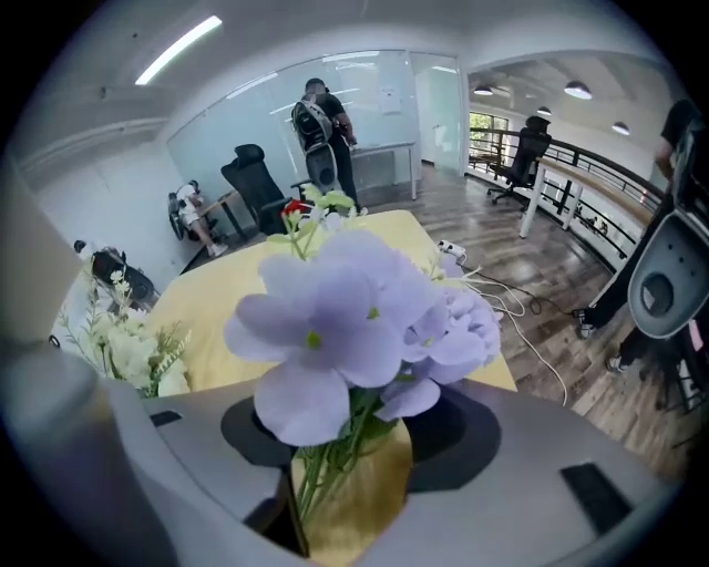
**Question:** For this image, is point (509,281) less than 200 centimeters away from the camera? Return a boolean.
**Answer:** true

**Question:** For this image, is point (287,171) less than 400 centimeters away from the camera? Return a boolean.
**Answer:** true

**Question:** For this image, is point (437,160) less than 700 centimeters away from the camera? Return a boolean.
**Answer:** true

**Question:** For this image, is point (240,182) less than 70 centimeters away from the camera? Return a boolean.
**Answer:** false

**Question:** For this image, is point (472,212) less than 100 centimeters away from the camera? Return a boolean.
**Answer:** false

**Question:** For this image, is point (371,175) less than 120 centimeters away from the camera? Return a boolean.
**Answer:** false

